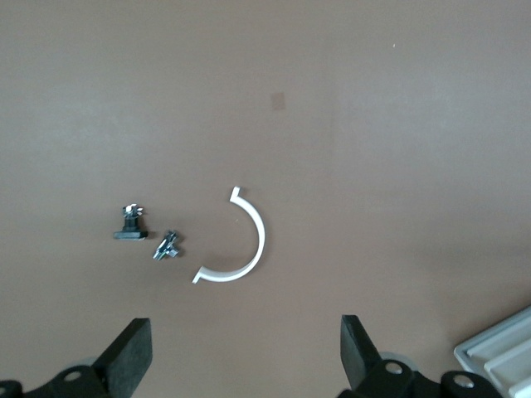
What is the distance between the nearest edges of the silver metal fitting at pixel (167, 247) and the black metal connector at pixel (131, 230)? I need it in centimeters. 2.8 cm.
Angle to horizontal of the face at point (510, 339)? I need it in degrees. 64 degrees.
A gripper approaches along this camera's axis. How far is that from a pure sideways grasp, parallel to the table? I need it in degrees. 82 degrees.
